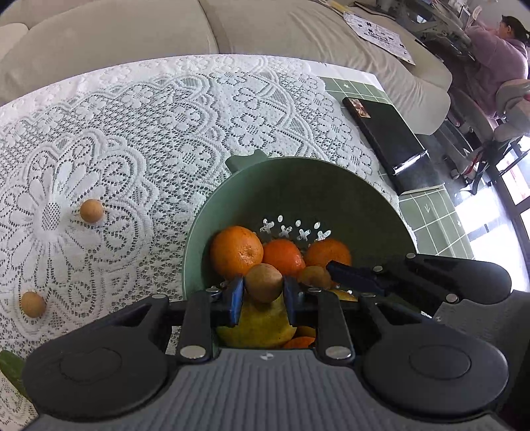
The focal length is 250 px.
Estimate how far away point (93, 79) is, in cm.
29.1
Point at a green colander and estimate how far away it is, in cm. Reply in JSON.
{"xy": [300, 199], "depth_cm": 24.1}
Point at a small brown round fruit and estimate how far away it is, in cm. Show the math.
Pixel: (264, 283)
Endpoints: (248, 270), (279, 296)
Size in pixels = √((279 − 248)² + (296 − 270)²) = 40 px
Physical size ≈ 2.4 cm
Depth = focal length × physical size / size in pixels = 250 × 2.4 / 40 = 15.0 cm
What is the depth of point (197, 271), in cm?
16.5
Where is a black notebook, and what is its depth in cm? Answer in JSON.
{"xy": [401, 154], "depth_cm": 36.4}
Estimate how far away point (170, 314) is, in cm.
9.1
